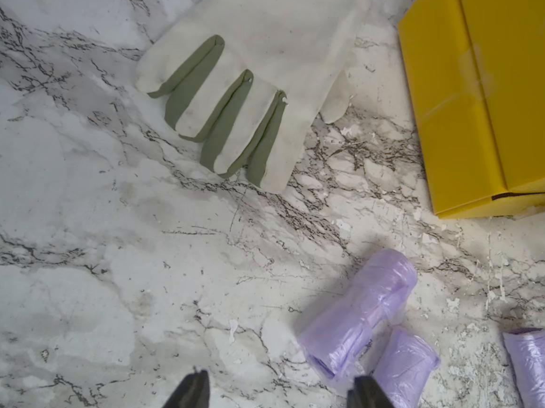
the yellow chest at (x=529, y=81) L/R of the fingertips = right
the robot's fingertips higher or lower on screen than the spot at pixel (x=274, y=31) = lower
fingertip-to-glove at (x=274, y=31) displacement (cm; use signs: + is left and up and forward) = 0.0, 9.2, 26.8
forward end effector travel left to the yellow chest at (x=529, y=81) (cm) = 17.0
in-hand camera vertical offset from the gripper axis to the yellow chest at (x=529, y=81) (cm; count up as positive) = 6.2
